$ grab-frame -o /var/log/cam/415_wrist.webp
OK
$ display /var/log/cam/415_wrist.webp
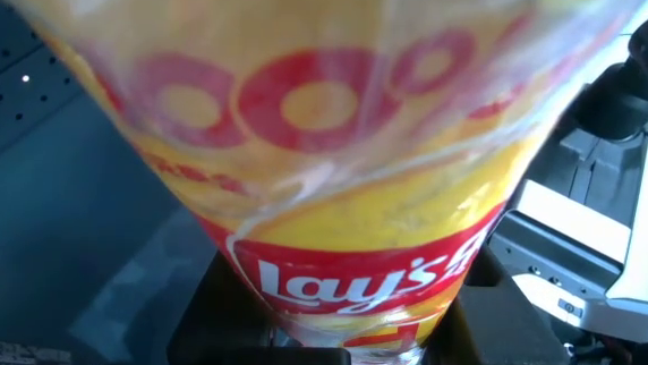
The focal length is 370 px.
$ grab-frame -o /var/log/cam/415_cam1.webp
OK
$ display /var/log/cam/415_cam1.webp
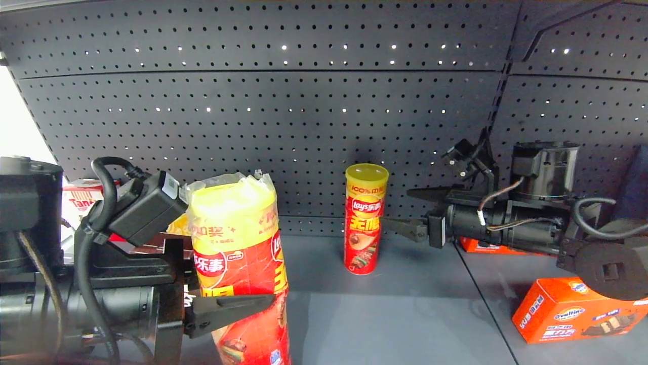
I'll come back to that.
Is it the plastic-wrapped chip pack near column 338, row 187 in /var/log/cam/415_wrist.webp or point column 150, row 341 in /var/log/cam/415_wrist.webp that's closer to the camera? The nearer one is the plastic-wrapped chip pack near column 338, row 187 in /var/log/cam/415_wrist.webp.
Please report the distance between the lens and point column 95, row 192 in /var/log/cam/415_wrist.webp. Point column 95, row 192 in /var/log/cam/415_wrist.webp sits about 29.0 centimetres away.
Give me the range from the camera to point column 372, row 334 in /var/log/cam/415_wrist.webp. It's about 7.4 centimetres away.
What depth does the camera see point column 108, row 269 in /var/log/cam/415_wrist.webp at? Roughly 26.4 centimetres from the viewpoint.
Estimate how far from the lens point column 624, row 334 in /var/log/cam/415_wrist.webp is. About 35.1 centimetres from the camera.
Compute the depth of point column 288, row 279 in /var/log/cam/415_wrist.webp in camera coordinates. Approximately 6.2 centimetres.
